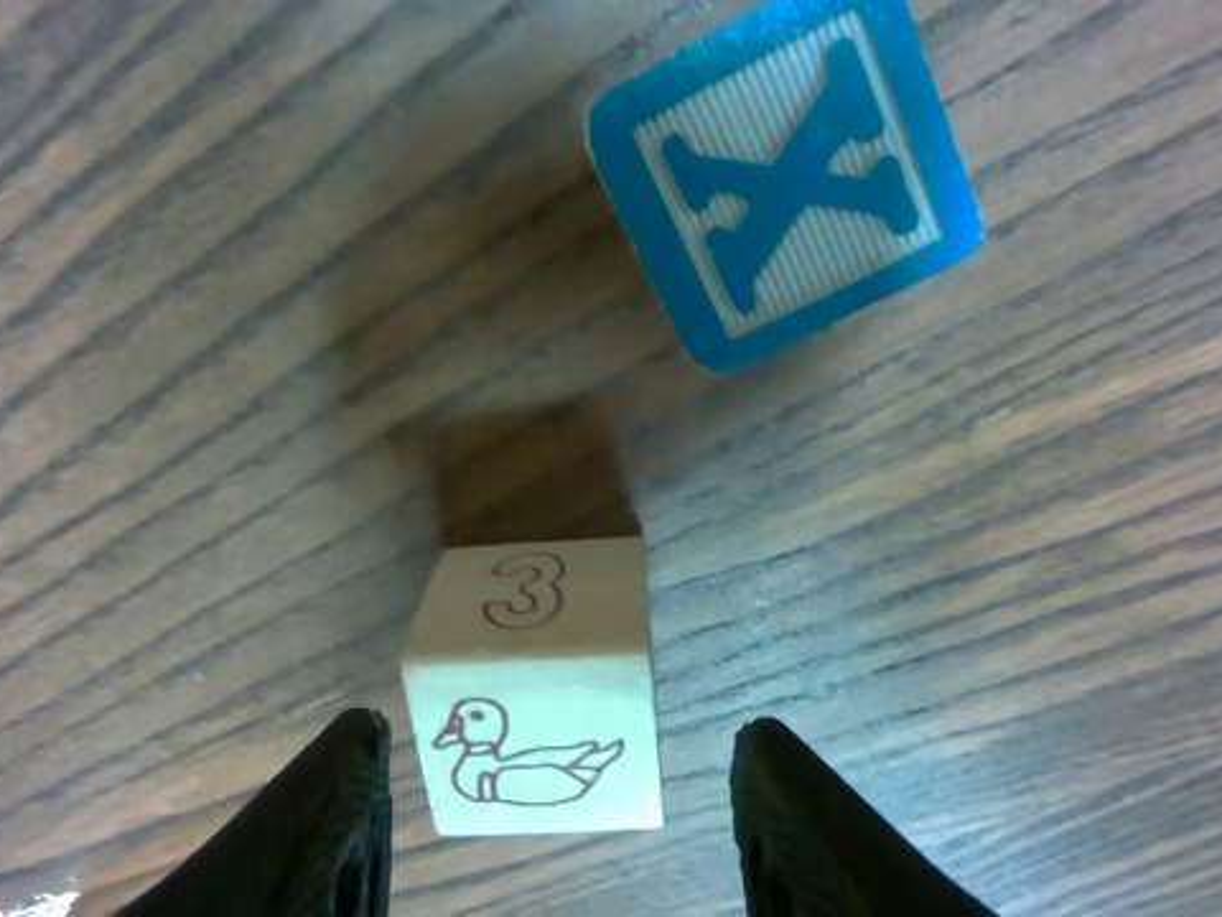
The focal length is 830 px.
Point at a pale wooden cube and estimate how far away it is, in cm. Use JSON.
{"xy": [528, 678], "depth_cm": 9.8}
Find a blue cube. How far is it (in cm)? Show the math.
Location: (777, 156)
Opposite edges: (636, 246), (938, 97)
Size in the image = sqrt((938 - 636)**2 + (246 - 97)**2) = 337 px
Physical size ~ 3.0 cm
Depth = focal length * physical size / size in the image = 830 * 3.0 / 337 = 7.4 cm
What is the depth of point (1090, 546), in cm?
12.3
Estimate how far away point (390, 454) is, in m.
0.12
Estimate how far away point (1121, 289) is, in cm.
10.9
